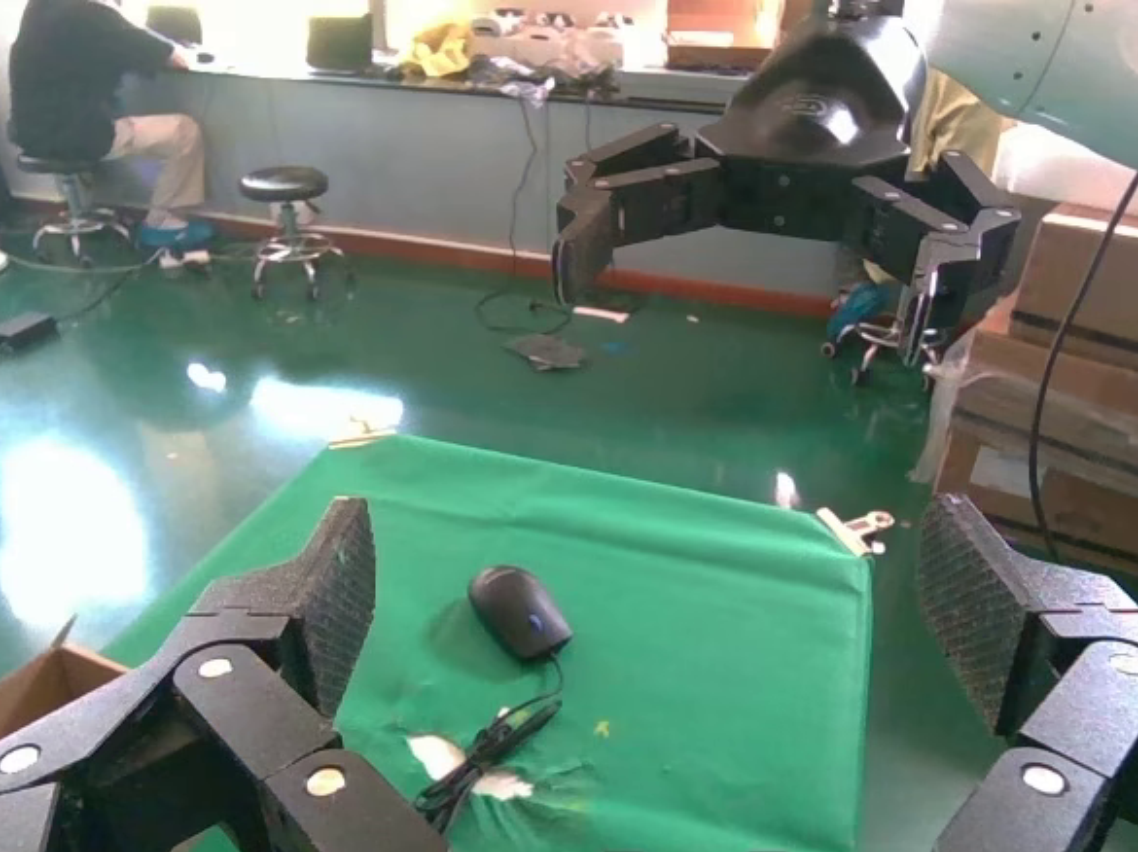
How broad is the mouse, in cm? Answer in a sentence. For the mouse, the width is 5.7 centimetres.
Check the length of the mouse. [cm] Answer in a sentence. Measured end to end, the mouse is approximately 9.3 centimetres.
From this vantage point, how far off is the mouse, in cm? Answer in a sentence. Measured from the camera, the mouse is 67.5 centimetres away.
